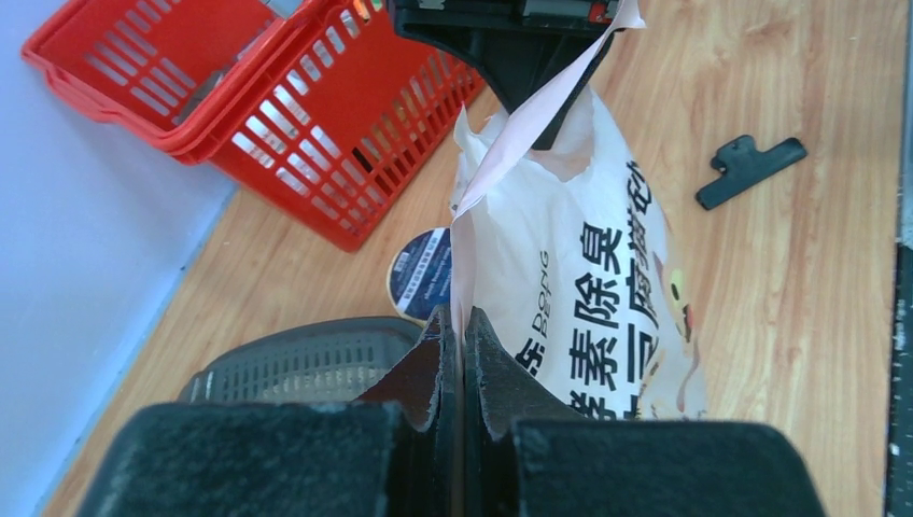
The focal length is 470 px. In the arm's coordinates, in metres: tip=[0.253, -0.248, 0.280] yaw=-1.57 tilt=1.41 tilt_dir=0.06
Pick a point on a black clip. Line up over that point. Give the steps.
Black clip: at (746, 166)
Where the gripper would land: (577, 440)
Error right in the image ≈ 0.176 m
Error up in the image ≈ 0.223 m
Image right, in the arm's axes = (cos(yaw), sin(yaw)) = (cos(-1.57), sin(-1.57)) = (0.001, -1.000)
Image up, in the arm's axes = (-sin(yaw), cos(yaw)) = (1.000, 0.001)
Move = error right · image right + error up · image up = 0.176 · (0.001, -1.000) + 0.223 · (1.000, 0.001) = (0.223, -0.176) m
New position = tip + move = (0.253, -0.248) + (0.223, -0.176) = (0.476, -0.424) m
Length of the move = √(0.223² + (-0.176)²) = 0.284 m
Lined up to begin with (within 0.02 m)? 0.284 ≥ 0.02, so no
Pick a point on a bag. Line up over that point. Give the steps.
Bag: at (565, 266)
Where the gripper would land: (577, 440)
Error right in the image ≈ 0.030 m (measured in the arm's xy plane; from this camera angle, the point appears left of the landing spot)
Error up in the image ≈ 0.039 m
Image right, in the arm's axes = (cos(yaw), sin(yaw)) = (cos(-1.57), sin(-1.57)) = (0.001, -1.000)
Image up, in the arm's axes = (-sin(yaw), cos(yaw)) = (1.000, 0.001)
Move = error right · image right + error up · image up = 0.030 · (0.001, -1.000) + 0.039 · (1.000, 0.001) = (0.039, -0.030) m
New position = tip + move = (0.253, -0.248) + (0.039, -0.030) = (0.292, -0.278) m
Length of the move = √(0.039² + (-0.030)²) = 0.049 m
Lined up to begin with (within 0.02 m)? 0.049 ≥ 0.02, so no
